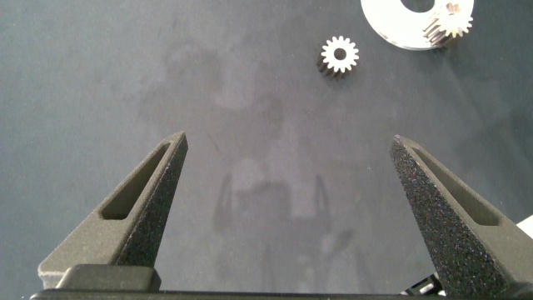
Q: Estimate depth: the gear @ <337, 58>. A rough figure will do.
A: 31 cm
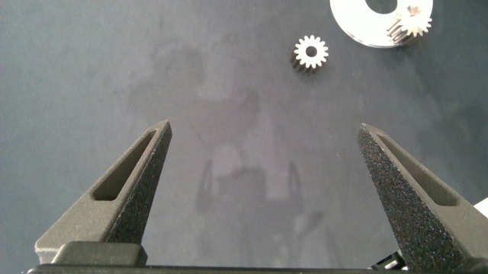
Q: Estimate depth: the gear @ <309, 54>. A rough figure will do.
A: 31 cm
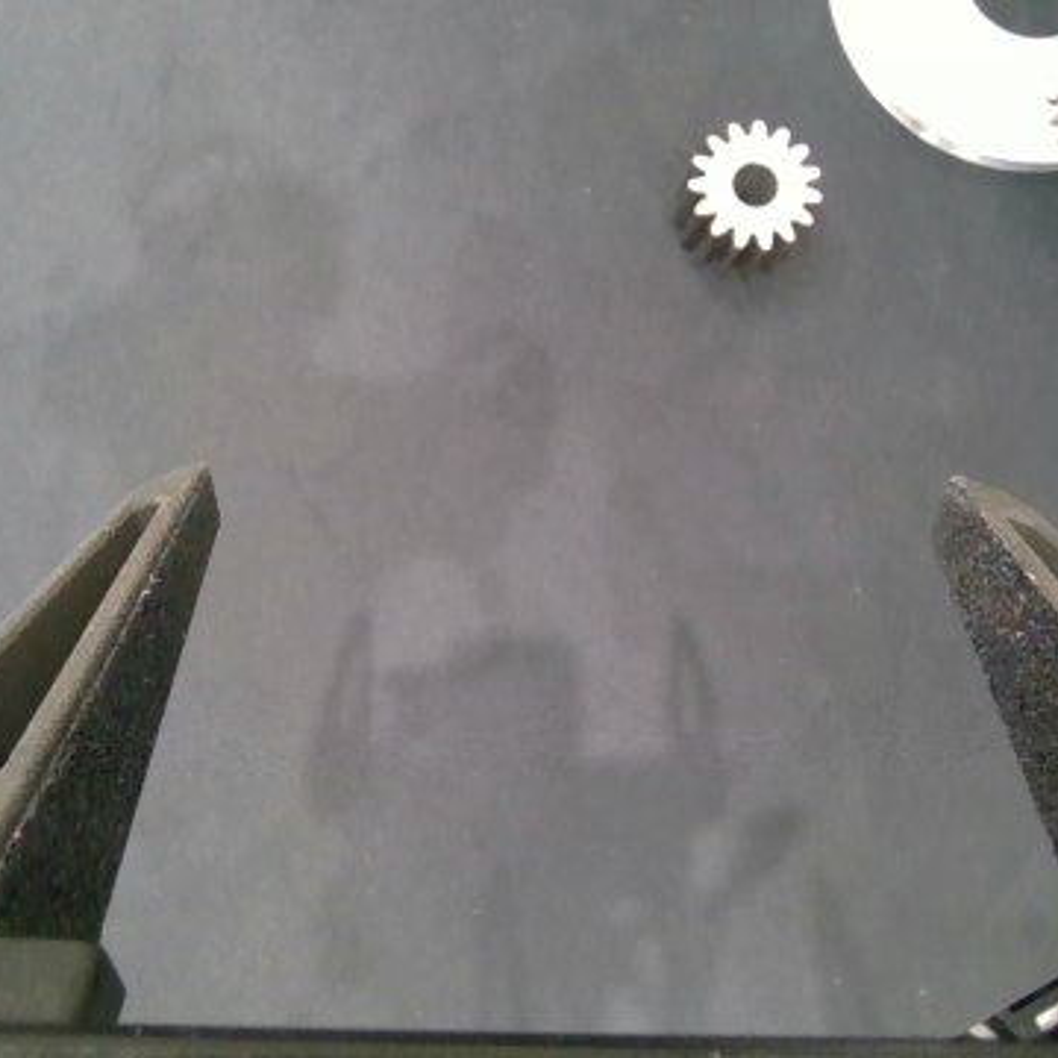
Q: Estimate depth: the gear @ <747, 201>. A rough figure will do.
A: 31 cm
